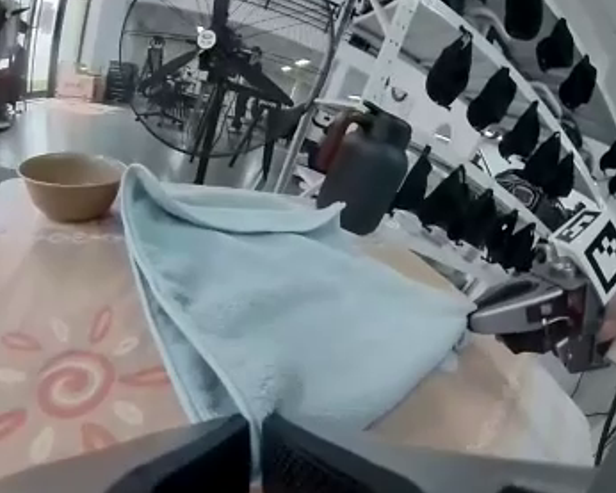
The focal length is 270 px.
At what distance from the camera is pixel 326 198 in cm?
52.0

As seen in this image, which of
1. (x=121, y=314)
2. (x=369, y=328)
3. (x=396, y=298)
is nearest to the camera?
(x=121, y=314)

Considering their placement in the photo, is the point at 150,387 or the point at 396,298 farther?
the point at 396,298

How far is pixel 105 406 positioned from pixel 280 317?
0.407ft

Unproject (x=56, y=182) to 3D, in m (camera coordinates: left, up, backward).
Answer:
(0.282, 0.086, -0.226)

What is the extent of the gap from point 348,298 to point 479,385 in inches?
7.76

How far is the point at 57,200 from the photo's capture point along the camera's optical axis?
0.597 ft

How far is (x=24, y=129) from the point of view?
5.448 ft

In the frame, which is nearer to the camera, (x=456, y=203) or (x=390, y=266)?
(x=390, y=266)

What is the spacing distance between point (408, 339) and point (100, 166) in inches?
15.06

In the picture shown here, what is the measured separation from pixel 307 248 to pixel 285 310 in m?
0.101

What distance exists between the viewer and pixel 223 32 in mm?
763

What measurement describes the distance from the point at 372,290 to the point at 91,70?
5819 mm

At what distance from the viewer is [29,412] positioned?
0.072m

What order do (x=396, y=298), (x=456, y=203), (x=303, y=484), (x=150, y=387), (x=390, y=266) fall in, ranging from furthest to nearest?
(x=456, y=203)
(x=390, y=266)
(x=396, y=298)
(x=150, y=387)
(x=303, y=484)

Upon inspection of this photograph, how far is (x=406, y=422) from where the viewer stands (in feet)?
0.581

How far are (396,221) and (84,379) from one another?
1.121 m

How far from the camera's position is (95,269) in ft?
0.581

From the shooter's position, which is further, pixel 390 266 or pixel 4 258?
pixel 390 266

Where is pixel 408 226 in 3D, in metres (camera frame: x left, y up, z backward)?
(-0.420, 0.085, -1.138)

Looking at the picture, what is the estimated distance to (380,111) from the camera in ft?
1.508

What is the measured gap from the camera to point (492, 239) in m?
1.272

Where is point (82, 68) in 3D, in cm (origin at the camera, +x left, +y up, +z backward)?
(359.3, 325.0, -322.6)
